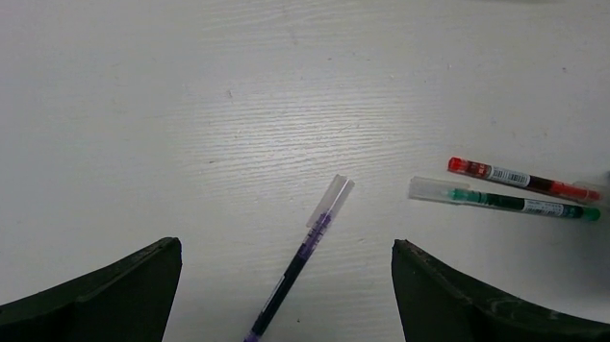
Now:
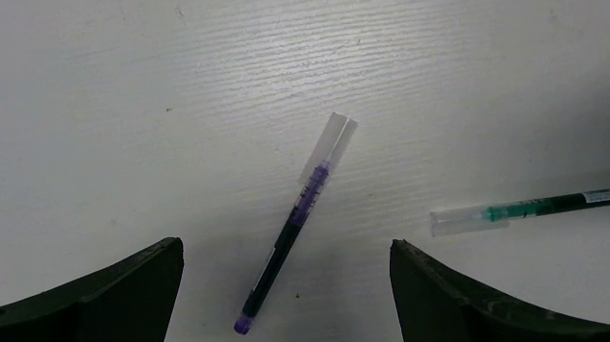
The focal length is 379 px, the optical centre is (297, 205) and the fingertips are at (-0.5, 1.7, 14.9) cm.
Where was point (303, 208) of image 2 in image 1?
[309, 245]
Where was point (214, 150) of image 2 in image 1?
[242, 195]
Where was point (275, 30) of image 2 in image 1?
[298, 112]
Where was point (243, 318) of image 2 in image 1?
[252, 336]
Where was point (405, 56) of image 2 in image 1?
[391, 138]
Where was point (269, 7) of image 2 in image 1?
[295, 96]
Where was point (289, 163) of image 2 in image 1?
[300, 210]
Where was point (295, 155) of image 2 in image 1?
[306, 204]
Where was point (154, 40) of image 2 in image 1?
[207, 111]
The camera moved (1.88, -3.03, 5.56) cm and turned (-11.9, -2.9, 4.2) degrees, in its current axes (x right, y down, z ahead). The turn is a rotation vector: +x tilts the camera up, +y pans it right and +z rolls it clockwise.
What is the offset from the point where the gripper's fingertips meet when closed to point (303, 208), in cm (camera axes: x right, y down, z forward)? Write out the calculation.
Same point in image 1: (309, 245)
Lens distortion: small
With the camera's turn undone = (309, 245) rotated by (11.9, 2.9, -4.2) degrees = (328, 164)
Parallax in y = 164 − 208 = -44 px
Pixels from centre = 164 − 205 = -41 px
Depth = (focal length × move down − pixels from centre × move ahead) / parallax = (379 × (-3.03) − (-41) × 5.56) / (-44) = (-1148.37 − (-227.96)) / (-44) = -920.41 / (-44) = 20.9 cm
Right of the camera = (x − centre x) × depth / focal length = (303 − 297) × 20.9 / 379 = 0.3 cm
Down from the camera = (y − centre y) × depth / focal length = (208 − 205) × 20.9 / 379 = 0.2 cm
Offset = (right, down, depth) − fingertips = (0.3, 0.2, 20.9) − (-0.5, 1.7, 14.9) = (0.8, -1.5, 6.0) cm
Would the fingertips close on that exact spot? no
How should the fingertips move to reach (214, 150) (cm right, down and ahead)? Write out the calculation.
Same point in image 1: (242, 195)
Lens distortion: small
With the camera's turn undone = (242, 195) rotated by (11.9, 2.9, -4.2) degrees = (257, 118)
Parallax in x = 257 − 214 = 43 px
Pixels from centre = 257 − 297 = -40 px
Depth = (focal length × move right − pixels from centre × move ahead) / parallax = (379 × 1.88 − (-40) × 5.56) / 43 = (712.52 − (-222.4)) / 43 = 934.92 / 43 = 21.7 cm
Right of the camera = (x − centre x) × depth / focal length = (214 − 297) × 21.7 / 379 = -4.8 cm
Down from the camera = (y − centre y) × depth / focal length = (150 − 205) × 21.7 / 379 = -3.1 cm
Offset = (right, down, depth) − fingertips = (-4.8, -3.1, 21.7) − (-0.5, 1.7, 14.9) = (-4.3, -4.8, 6.8) cm
Would the fingertips close on that exact spot? no
